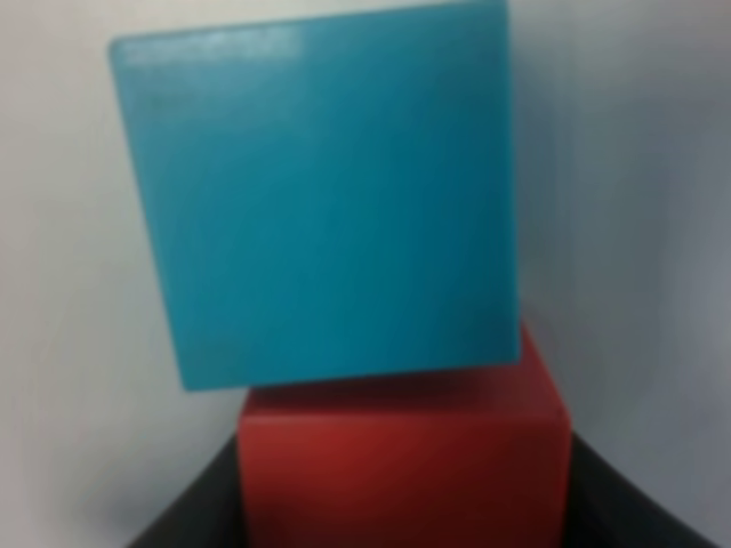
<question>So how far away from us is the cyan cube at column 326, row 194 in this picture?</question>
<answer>7.9 cm.</answer>
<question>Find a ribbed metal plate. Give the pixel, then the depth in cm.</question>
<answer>No ribbed metal plate in view.</answer>
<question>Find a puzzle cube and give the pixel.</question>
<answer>No puzzle cube visible.</answer>
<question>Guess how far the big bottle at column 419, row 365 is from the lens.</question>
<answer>Can't see any big bottle.</answer>
